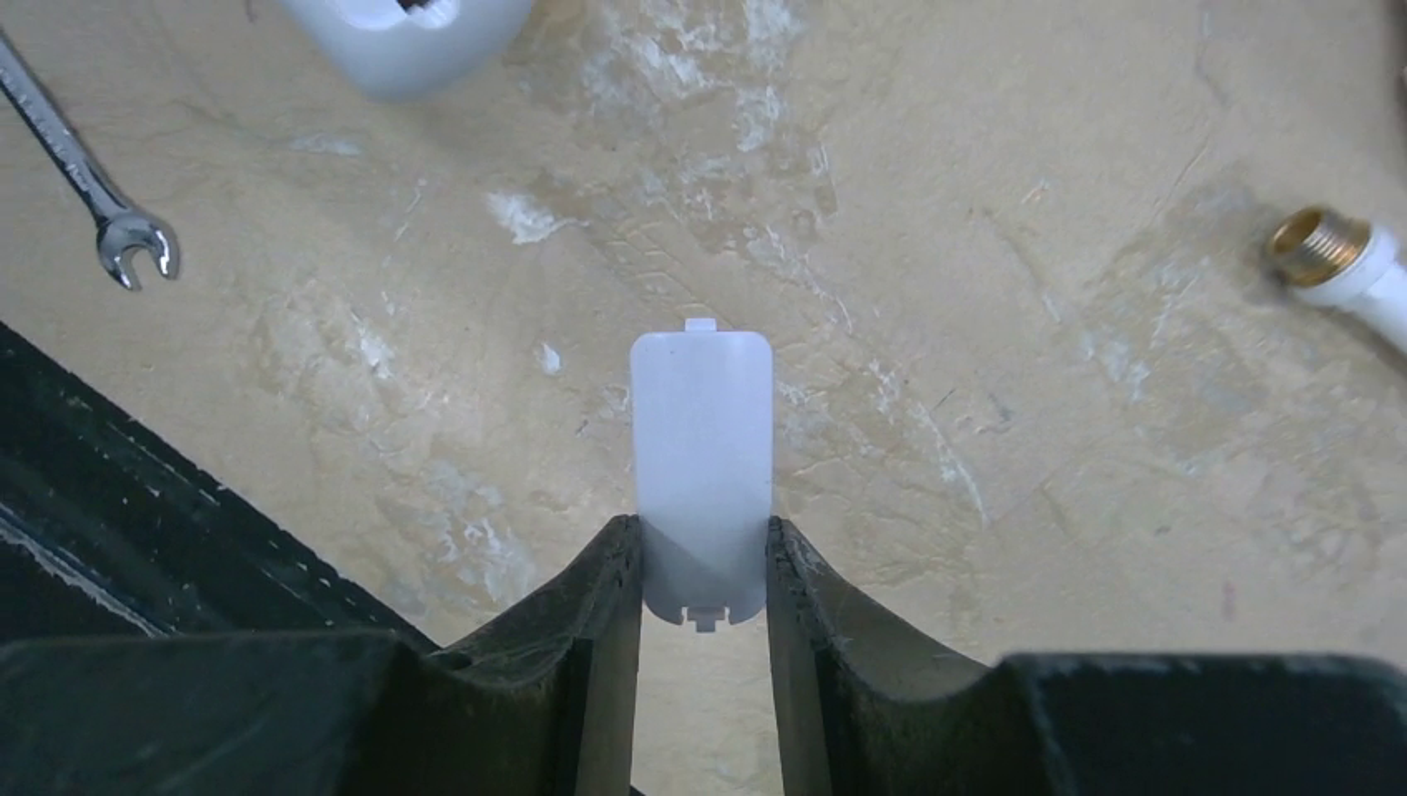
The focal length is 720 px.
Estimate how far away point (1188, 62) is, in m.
0.23
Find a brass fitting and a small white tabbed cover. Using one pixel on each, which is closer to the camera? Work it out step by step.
Brass fitting: pixel (1311, 246), depth ≈ 21.4 cm
Small white tabbed cover: pixel (702, 448), depth ≈ 14.2 cm
Depths: 14.2 < 21.4
Answer: small white tabbed cover
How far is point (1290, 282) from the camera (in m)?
0.23
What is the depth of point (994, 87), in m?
0.23
